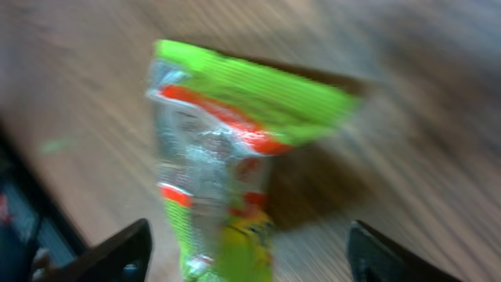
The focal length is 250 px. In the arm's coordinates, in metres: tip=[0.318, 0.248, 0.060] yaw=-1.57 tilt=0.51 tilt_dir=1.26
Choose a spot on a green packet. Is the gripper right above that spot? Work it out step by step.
Green packet: at (240, 110)
Where the gripper would land: (302, 170)
Error right in the image ≈ -0.028 m
Error up in the image ≈ 0.038 m
Image right, in the arm's axes = (cos(yaw), sin(yaw)) = (cos(-1.57), sin(-1.57)) = (0.001, -1.000)
Image up, in the arm's axes = (-sin(yaw), cos(yaw)) = (1.000, 0.001)
Move = error right × image right + error up × image up = -0.028 × (0.001, -1.000) + 0.038 × (1.000, 0.001) = (0.038, 0.028) m
New position = tip + move = (0.318, 0.248) + (0.038, 0.028) = (0.356, 0.276) m
Distance to move = √(0.038² + 0.028²) = 0.047 m
Lined up (within 0.02 m)? 0.047 ≥ 0.02, so no
